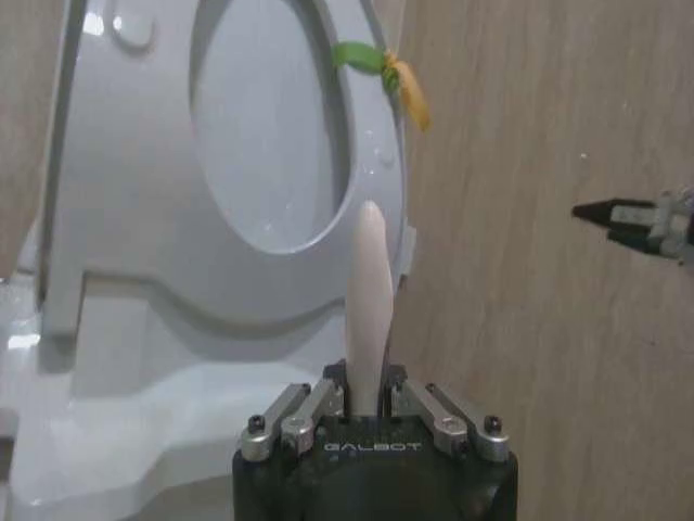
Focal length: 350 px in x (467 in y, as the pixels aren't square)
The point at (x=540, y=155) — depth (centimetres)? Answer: 64.1 cm
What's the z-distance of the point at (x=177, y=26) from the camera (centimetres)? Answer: 31.7 cm
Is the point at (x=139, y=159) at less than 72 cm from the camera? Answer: yes
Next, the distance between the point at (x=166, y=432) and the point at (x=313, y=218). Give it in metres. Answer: 0.255 m
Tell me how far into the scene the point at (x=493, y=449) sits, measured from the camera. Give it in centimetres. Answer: 11.5 cm
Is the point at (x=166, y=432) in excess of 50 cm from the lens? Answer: no
